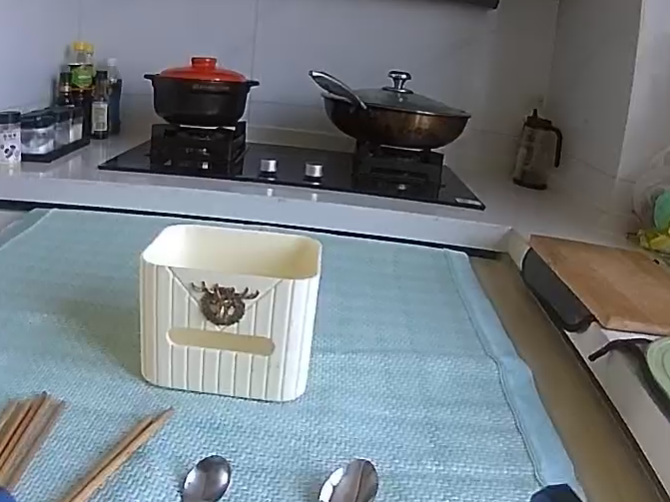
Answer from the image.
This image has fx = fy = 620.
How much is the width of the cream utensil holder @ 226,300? 157 mm
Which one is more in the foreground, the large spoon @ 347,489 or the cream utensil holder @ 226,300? the large spoon
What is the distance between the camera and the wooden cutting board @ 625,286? 718 mm
